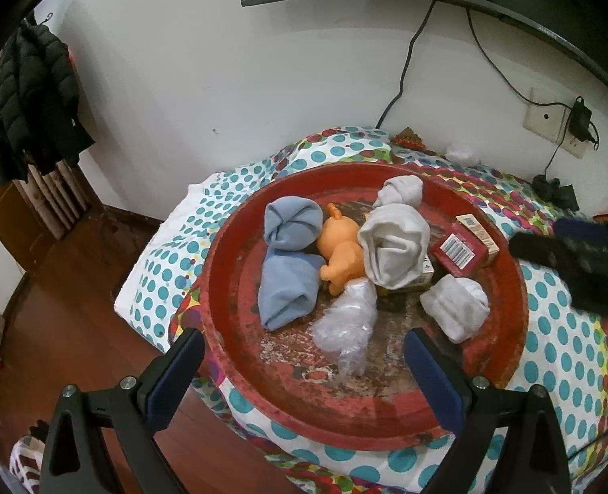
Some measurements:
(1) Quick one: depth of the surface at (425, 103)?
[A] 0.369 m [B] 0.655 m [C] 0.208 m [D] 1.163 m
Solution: [A]
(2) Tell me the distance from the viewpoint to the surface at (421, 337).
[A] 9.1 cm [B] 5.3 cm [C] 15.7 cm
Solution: [A]
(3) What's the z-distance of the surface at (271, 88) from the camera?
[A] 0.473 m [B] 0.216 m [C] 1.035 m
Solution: [A]
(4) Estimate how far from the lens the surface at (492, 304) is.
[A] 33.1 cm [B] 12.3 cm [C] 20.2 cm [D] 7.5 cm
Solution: [C]
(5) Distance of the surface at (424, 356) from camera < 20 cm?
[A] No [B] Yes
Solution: [B]
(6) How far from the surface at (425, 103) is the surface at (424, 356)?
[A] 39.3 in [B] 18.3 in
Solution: [B]
